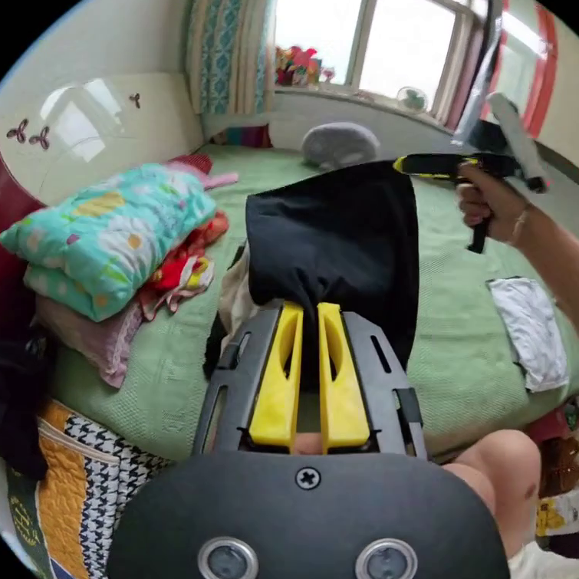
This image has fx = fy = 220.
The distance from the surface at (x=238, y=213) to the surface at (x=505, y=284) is 1165 mm.
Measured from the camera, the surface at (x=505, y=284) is 592 mm away.
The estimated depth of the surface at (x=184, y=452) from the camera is 339 mm.
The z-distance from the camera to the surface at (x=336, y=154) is 1268 mm.
